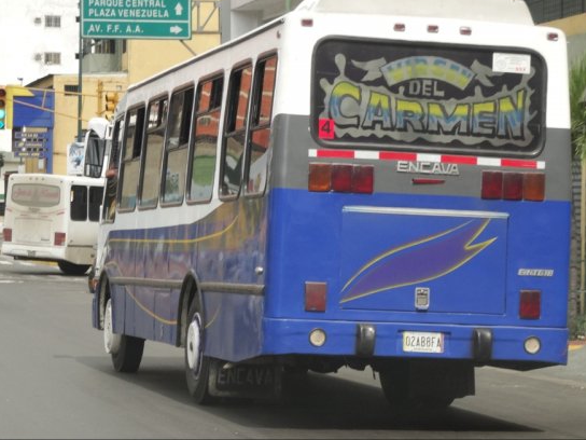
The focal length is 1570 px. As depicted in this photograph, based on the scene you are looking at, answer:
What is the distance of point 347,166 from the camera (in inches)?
465

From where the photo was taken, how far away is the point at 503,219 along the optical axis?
12.1 metres

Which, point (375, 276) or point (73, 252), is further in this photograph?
point (73, 252)

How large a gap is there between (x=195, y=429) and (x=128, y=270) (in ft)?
16.4

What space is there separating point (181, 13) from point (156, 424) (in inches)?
996

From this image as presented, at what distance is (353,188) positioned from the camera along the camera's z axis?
11823 millimetres

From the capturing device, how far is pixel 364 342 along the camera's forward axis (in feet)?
38.4

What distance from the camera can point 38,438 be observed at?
11140 millimetres

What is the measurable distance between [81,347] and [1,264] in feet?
109

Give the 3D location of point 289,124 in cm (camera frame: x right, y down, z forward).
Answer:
(-3, -71, 1172)

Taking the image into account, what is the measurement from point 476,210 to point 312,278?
139 centimetres

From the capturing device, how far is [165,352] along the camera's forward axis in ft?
66.7

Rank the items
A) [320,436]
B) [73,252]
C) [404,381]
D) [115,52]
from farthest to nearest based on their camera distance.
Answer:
[115,52] → [73,252] → [404,381] → [320,436]

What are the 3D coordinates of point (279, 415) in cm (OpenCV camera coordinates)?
(-11, 163, 1312)

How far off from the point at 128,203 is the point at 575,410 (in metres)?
5.30

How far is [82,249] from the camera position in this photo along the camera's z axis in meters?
45.5

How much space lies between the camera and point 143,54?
7370cm

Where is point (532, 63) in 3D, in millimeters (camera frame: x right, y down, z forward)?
(1870, -1223, 12246)

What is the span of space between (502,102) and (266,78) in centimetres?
185

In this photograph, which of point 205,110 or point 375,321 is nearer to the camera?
point 375,321

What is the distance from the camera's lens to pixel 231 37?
133 feet

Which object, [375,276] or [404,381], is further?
[404,381]

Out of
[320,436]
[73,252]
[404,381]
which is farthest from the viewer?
[73,252]
